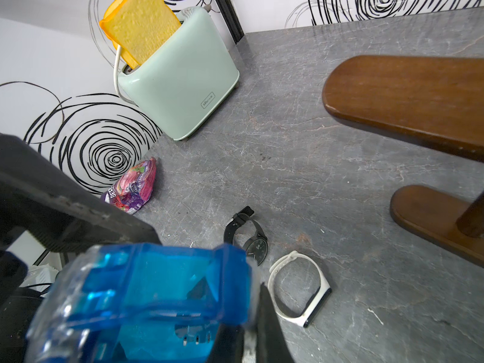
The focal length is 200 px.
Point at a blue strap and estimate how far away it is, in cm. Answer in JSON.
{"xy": [158, 282], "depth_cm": 6.5}
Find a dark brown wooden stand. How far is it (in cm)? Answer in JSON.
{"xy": [436, 93], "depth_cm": 11.4}
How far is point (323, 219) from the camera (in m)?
0.262
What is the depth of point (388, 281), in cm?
20.4
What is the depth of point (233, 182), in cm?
36.0
